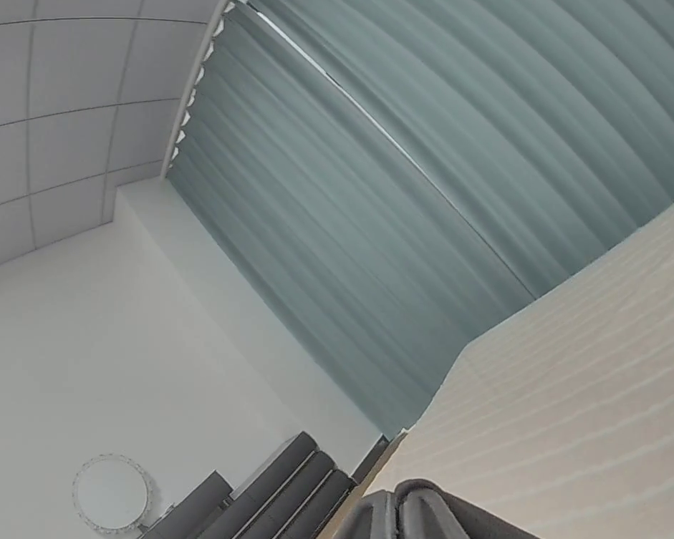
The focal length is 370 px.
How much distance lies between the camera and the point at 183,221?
2951 mm

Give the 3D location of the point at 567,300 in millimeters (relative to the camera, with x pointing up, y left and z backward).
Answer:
(-94, -748, -1061)

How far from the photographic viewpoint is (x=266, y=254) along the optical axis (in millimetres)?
2690

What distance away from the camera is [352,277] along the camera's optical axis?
2293 millimetres

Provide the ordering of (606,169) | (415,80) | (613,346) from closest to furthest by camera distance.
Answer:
(613,346)
(606,169)
(415,80)

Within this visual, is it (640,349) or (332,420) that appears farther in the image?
(332,420)

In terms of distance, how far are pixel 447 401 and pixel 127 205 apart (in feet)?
9.120

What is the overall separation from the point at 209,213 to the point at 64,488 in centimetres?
218.9

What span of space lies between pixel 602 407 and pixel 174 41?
9.186 feet

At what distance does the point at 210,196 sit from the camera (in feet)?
9.401

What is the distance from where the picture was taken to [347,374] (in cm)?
264.6

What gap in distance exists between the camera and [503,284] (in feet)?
5.694

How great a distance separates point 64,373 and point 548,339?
2.824 meters

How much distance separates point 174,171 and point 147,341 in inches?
56.12

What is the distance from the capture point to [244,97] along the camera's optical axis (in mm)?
2302

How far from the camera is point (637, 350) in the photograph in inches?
21.65

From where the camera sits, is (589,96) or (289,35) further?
(289,35)

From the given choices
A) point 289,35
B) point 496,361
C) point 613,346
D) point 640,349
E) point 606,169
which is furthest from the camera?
point 289,35

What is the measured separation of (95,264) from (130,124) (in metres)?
1.113

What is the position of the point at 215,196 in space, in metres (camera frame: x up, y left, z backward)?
(0.564, 0.941, -2.823)

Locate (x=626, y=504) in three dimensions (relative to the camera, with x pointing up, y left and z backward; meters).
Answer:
(-0.286, -0.348, -0.313)

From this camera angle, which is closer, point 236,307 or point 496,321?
point 496,321

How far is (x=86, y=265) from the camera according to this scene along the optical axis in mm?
2696
